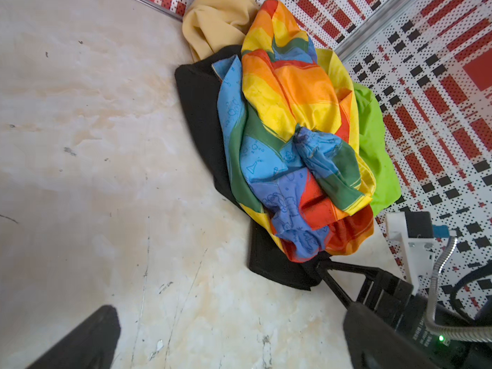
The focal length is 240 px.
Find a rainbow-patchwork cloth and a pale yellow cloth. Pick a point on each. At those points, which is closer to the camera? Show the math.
Rainbow-patchwork cloth: at (300, 173), depth ≈ 30.1 cm
Pale yellow cloth: at (220, 14), depth ≈ 43.9 cm
Comparison: 30.1 < 43.9
Closer to the camera: rainbow-patchwork cloth
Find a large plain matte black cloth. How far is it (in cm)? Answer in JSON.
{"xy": [197, 80], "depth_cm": 34.2}
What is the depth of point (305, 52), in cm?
41.9
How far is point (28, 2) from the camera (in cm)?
26.5
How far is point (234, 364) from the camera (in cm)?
23.8
